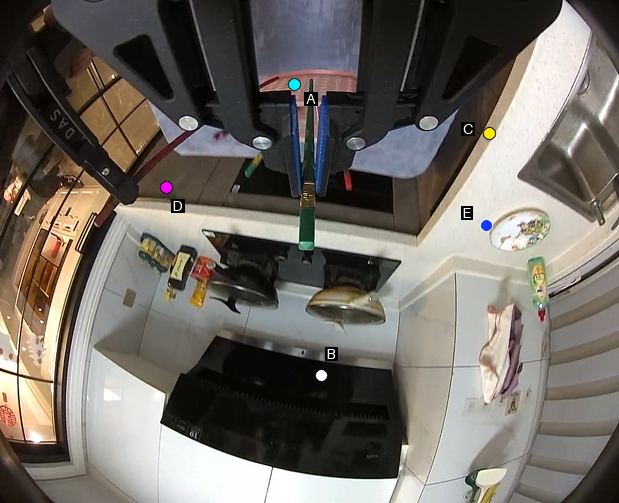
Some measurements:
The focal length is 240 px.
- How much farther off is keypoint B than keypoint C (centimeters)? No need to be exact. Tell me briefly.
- Roughly 66cm farther from the camera.
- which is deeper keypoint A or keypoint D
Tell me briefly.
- Looks like keypoint D.
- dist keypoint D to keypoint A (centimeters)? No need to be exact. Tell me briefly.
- The distance is about 79cm.
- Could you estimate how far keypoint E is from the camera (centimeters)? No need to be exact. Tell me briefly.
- Somewhere near 51cm.
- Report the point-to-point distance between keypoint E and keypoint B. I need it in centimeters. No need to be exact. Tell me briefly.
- 88cm
